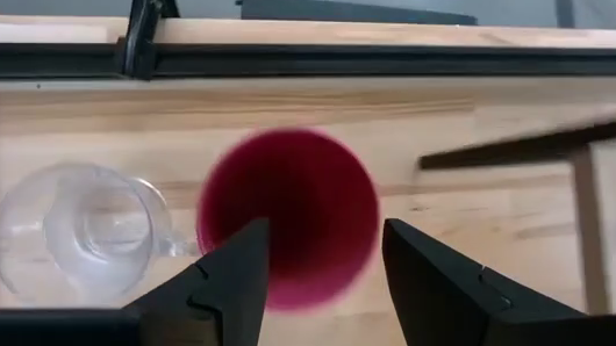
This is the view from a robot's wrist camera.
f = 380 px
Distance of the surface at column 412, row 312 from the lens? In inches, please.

3.3 inches

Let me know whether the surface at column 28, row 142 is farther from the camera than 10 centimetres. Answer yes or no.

yes

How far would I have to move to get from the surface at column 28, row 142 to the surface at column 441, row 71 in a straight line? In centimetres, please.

30.5 centimetres

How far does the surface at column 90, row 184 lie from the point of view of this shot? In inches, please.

9.9 inches

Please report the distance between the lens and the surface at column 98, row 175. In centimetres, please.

25.3 centimetres

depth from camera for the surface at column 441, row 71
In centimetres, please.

30.2 centimetres

